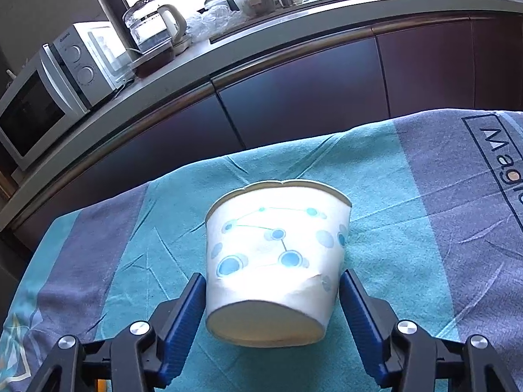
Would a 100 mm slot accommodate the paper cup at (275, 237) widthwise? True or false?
True.
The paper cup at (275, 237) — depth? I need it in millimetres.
114 mm.
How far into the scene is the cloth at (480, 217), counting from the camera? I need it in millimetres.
123 mm.
